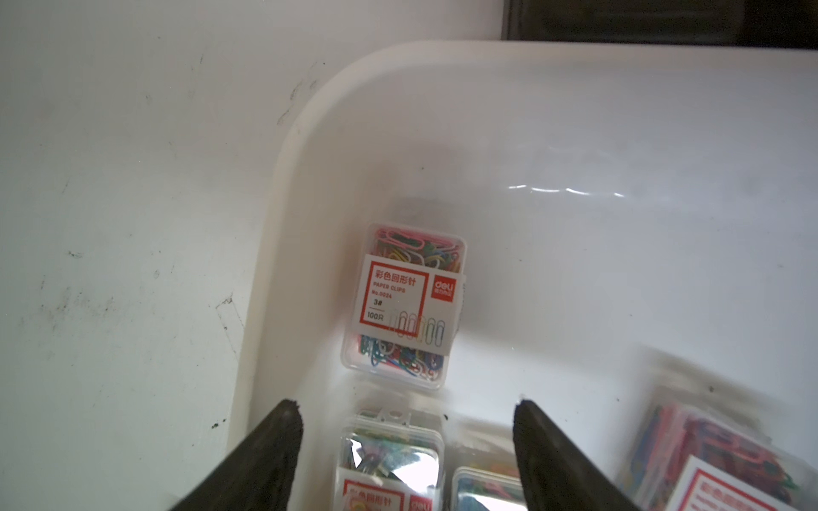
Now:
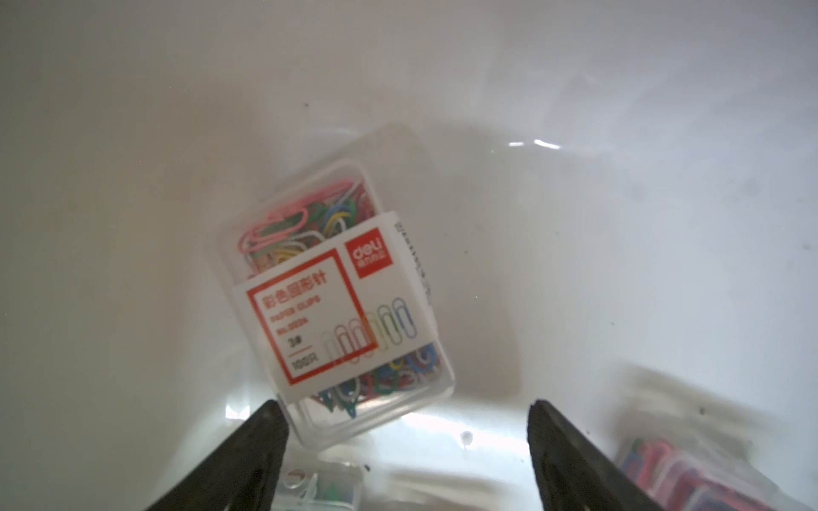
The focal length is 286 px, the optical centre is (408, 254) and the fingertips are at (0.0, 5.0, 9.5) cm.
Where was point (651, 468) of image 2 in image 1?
[669, 427]
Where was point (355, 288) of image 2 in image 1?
[425, 300]
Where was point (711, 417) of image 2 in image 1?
[720, 395]
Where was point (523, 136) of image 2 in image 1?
[562, 187]
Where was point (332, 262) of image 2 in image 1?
[423, 279]
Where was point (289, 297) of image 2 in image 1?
[390, 279]
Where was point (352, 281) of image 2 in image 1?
[426, 295]
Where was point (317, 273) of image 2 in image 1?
[412, 278]
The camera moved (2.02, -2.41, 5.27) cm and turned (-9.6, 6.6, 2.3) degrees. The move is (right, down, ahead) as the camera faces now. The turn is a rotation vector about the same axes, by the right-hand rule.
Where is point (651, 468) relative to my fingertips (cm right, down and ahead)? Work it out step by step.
Match in image 1: (669, 427)
Lens distortion: small
Corrected for the turn = (669, 427) rotated by (9.6, -6.6, -2.3) degrees = (603, 348)
Parallax in y = 348 − 468 = -120 px
Pixels from centre = 348 − 254 = 94 px
Depth = (focal length × move down − pixels from centre × move ahead) / parallax = (286 × (-2.41) − 94 × 5.27) / (-120) = (-689.26 − 495.38) / (-120) = -1184.64 / (-120) = 9.9 cm
Right of the camera ≈ 8.5 cm
Down from the camera ≈ 6.9 cm
Offset = (right, down, depth) − fingertips = (8.5, 6.9, 9.9) − (0.0, 5.0, 9.5) = (8.5, 1.9, 0.4) cm
Would the fingertips close on that exact spot? no
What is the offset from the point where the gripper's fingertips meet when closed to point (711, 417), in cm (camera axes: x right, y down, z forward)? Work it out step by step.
Match in image 1: (720, 395)
Lens distortion: small
Corrected for the turn = (720, 395) rotated by (9.6, -6.6, -2.3) degrees = (645, 319)
Parallax in y = 319 − 417 = -98 px
Pixels from centre = 319 − 254 = 65 px
Depth = (focal length × move down − pixels from centre × move ahead) / parallax = (286 × (-2.41) − 65 × 5.27) / (-98) = (-689.26 − 342.55) / (-98) = -1031.81 / (-98) = 10.5 cm
Right of the camera ≈ 11.2 cm
Down from the camera ≈ 5.6 cm
Offset = (right, down, depth) − fingertips = (11.2, 5.6, 10.5) − (0.0, 5.0, 9.5) = (11.2, 0.6, 1.0) cm
Would the fingertips close on that exact spot? no
